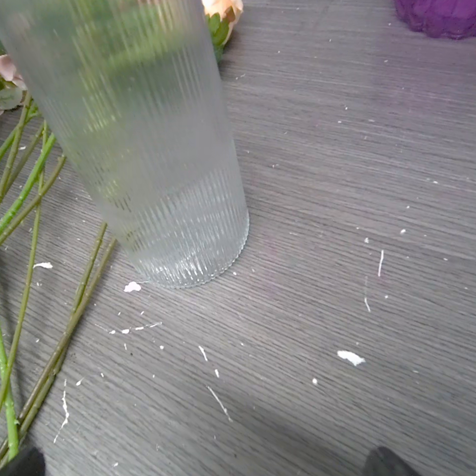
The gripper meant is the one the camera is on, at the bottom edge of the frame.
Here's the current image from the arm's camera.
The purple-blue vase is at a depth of 249 mm.
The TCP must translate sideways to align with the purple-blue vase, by 183 mm right.
